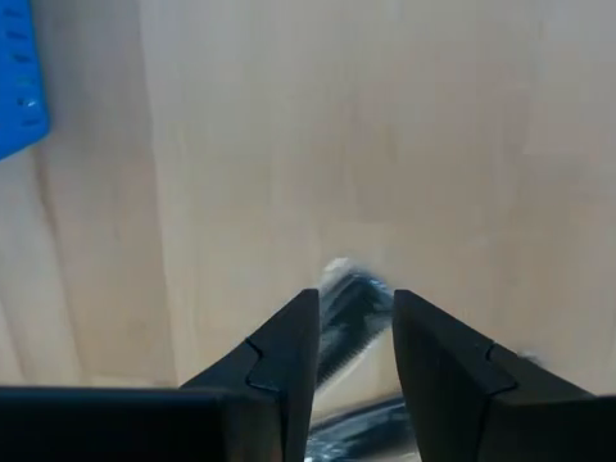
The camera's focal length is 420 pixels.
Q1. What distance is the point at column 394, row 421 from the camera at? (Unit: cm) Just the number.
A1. 18.6

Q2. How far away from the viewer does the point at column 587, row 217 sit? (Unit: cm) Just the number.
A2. 15.2

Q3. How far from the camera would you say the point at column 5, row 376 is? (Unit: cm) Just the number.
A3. 20.4

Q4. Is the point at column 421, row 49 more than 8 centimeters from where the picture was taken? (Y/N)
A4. Y

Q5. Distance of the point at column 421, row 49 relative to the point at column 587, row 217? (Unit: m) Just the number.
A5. 0.088

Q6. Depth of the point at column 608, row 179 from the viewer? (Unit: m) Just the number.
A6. 0.148

